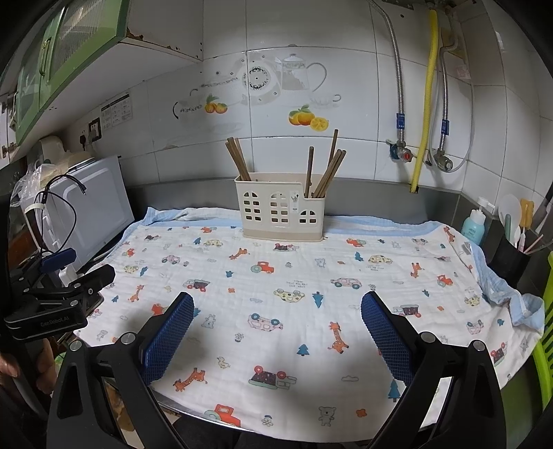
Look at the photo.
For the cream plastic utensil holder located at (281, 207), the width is 0.188 m.
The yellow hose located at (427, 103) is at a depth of 0.343 m.
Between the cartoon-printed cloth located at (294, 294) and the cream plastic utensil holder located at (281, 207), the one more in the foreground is the cartoon-printed cloth.
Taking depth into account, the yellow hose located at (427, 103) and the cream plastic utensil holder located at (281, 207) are 0.453 m apart.
